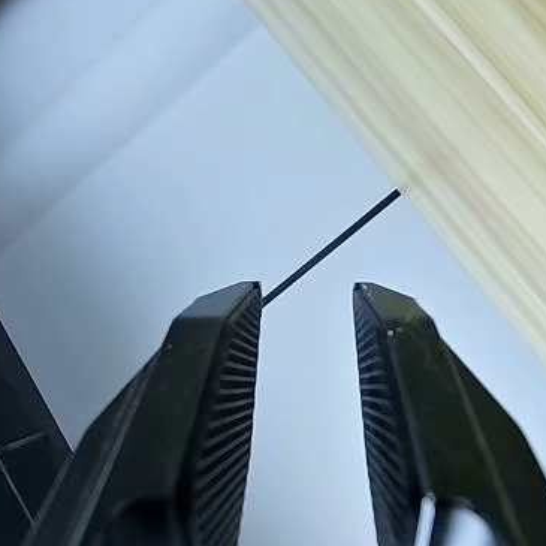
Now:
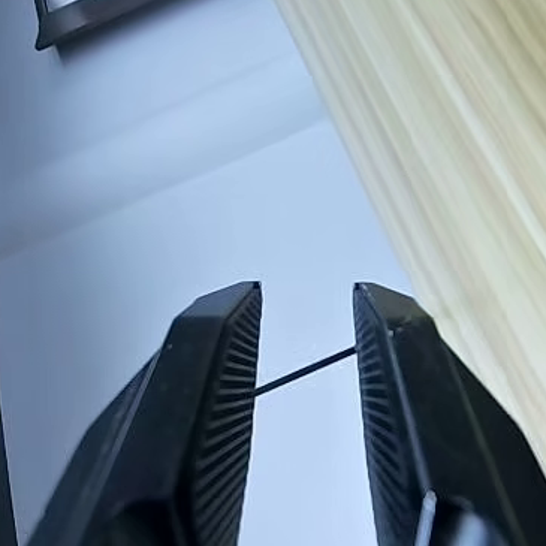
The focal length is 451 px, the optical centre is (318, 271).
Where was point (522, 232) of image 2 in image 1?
[434, 34]
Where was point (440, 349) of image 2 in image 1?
on the gripper
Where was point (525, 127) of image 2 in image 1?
out of view
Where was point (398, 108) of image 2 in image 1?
out of view
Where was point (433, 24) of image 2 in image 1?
out of view
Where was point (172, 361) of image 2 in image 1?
on the gripper
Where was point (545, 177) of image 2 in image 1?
out of view
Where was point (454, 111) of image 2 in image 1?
out of view
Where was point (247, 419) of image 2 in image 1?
on the gripper
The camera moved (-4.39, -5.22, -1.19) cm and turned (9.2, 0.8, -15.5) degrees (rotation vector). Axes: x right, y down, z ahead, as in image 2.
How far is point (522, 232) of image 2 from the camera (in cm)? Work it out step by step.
Same point in image 1: (434, 34)
Lens distortion: small
Corrected for the turn = (434, 34) rotated by (-9.2, -0.8, 15.5) degrees = (466, 155)
Parallax in y = 155 - 232 = -77 px
Pixels from centre = 155 - 271 = -116 px
Depth = (focal length · move down - pixels from centre · move ahead) / parallax = (451 · (-5.22) - (-116) · (-1.19)) / (-77) = (-2354.22 - 138.04) / (-77) = -2492.26 / (-77) = 32.4 cm
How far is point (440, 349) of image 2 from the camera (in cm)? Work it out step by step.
Same point in image 1: it moves with the camera, so can't triangulate
Estimated depth ≈ 6.6 cm
